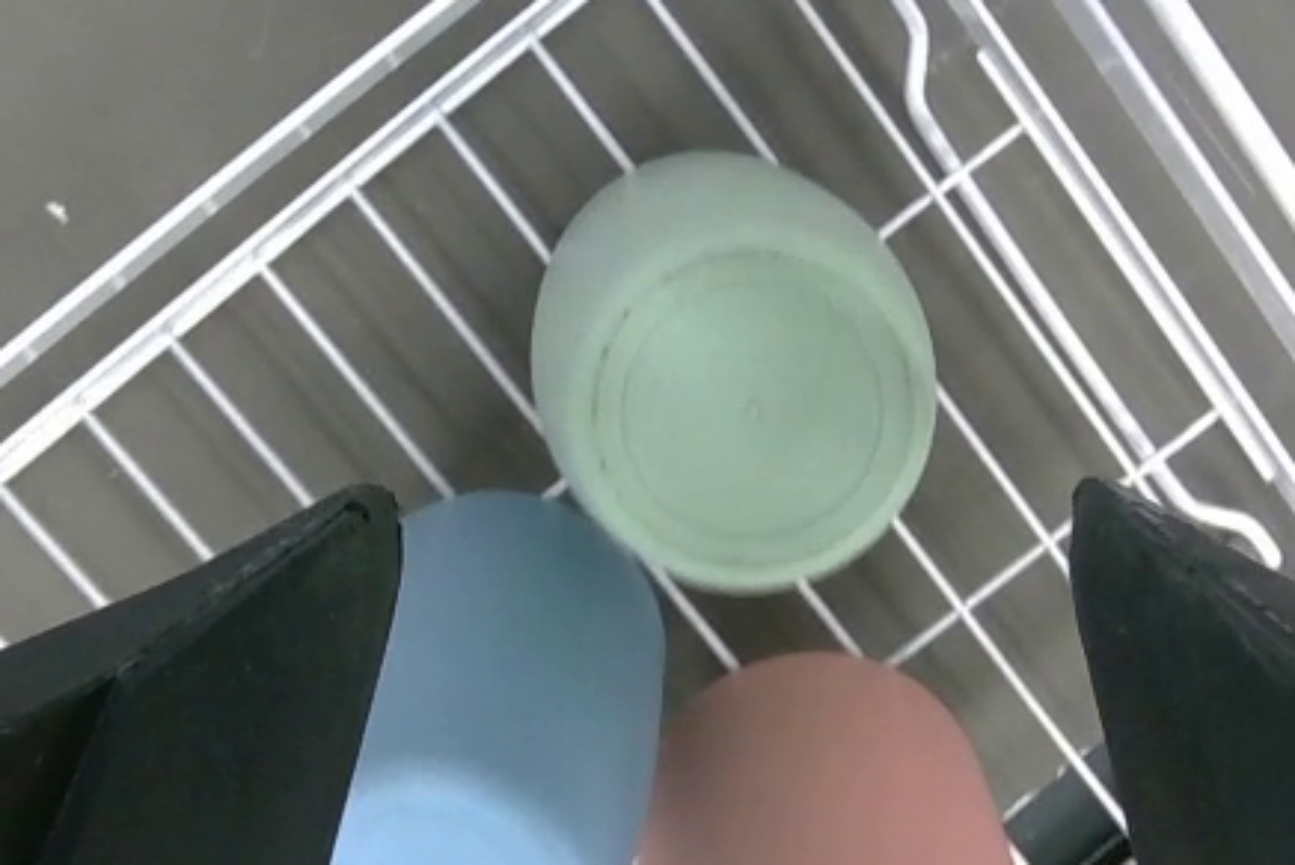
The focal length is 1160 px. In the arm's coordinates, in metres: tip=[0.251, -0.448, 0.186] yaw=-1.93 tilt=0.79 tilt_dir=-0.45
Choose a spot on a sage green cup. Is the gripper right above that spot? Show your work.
Sage green cup: at (729, 355)
Spot straight below the gripper: (722, 488)
Gap right in the picture ≈ 0.001 m
Gap up in the picture ≈ 0.018 m
Picture right, in the arm's axes = (cos(yaw), sin(yaw)) = (cos(-1.93), sin(-1.93)) = (-0.352, -0.936)
Picture up, in the arm's axes = (-sin(yaw), cos(yaw)) = (0.936, -0.352)
Move = gap right * picture right + gap up * picture up = 0.001 * (-0.352, -0.936) + 0.018 * (0.936, -0.352) = (0.016, -0.007) m
Target = tip + move = (0.251, -0.448) + (0.016, -0.007) = (0.267, -0.455) m
Distance to move = sqrt(0.016^2 + (-0.007)^2) = 0.017 m
Lined up (within 0.02 m)? 0.017 < 0.02, so yes
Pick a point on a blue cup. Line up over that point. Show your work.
Blue cup: at (506, 765)
Spot straight below the gripper: (722, 488)
Gap right in the picture ≈ -0.033 m
Gap up in the picture ≈ -0.044 m
Picture right, in the arm's axes = (cos(yaw), sin(yaw)) = (cos(-1.93), sin(-1.93)) = (-0.352, -0.936)
Picture up, in the arm's axes = (-sin(yaw), cos(yaw)) = (0.936, -0.352)
Move = gap right * picture right + gap up * picture up = -0.033 * (-0.352, -0.936) + (-0.044) * (0.936, -0.352) = (-0.030, 0.046) m
Target = tip + move = (0.251, -0.448) + (-0.030, 0.046) = (0.221, -0.402) m
Distance to move = sqrt((-0.030)^2 + 0.046^2) = 0.055 m
Lined up to begin with (within 0.02 m)? 0.055 >= 0.02, so no
